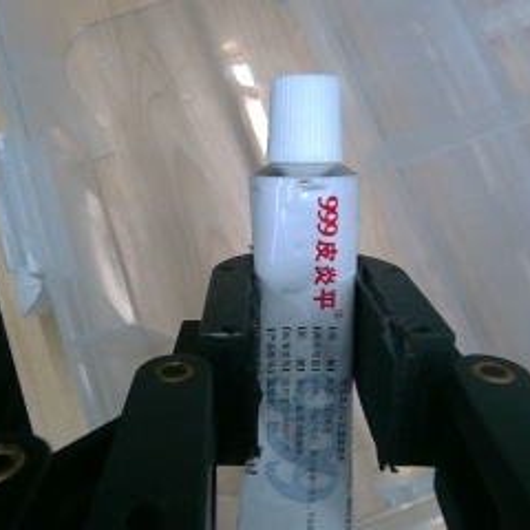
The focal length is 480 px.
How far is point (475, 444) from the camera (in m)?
0.061
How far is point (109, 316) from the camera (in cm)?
27.3
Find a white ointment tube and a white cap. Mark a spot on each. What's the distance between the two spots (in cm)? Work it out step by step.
White ointment tube: pixel (303, 277), depth: about 9.0 cm
White cap: pixel (303, 107), depth: about 9.2 cm
Offset across the image: about 3.3 cm
Depth offset = 9.2 - 9.0 = 0.2 cm
Straight-line distance = sqrt(offset across the image^2 + depth offset^2) = sqrt(3.3^2 + 0.2^2) = 3.3 cm
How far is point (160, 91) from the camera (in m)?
0.301
